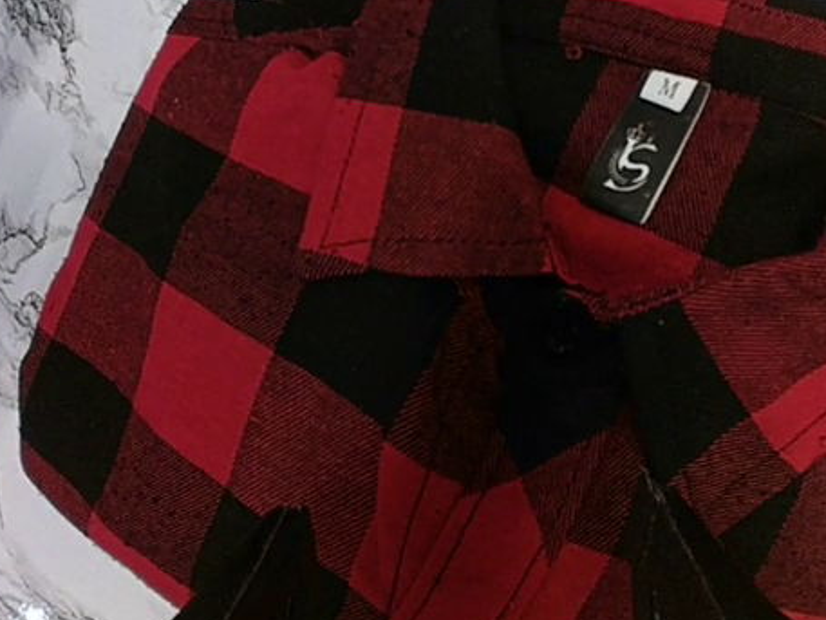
* **required lateral move for the plaid shirt located at <510, 423>:** right
* **forward reach from the gripper tips to the plaid shirt located at <510, 423>:** 4 cm
